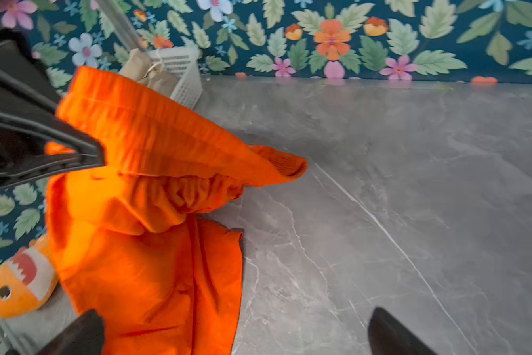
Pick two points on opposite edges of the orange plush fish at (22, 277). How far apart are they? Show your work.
Physical size ≈ 10.7 cm
Edge pixels: (7, 259), (43, 302)
Size in pixels = sqrt((43 - 7)^2 + (302 - 259)^2) = 56 px
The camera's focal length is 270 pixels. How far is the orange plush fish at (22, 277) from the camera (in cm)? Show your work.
Distance from the camera = focal length * physical size / size in pixels = 270 * 10.7 / 56 = 51.6 cm
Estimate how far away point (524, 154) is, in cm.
36.9
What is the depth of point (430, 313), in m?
0.32
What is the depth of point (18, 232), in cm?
69.8
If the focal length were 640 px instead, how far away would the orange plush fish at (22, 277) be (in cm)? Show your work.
Distance from the camera = focal length * physical size / size in pixels = 640 * 10.7 / 56 = 122.3 cm
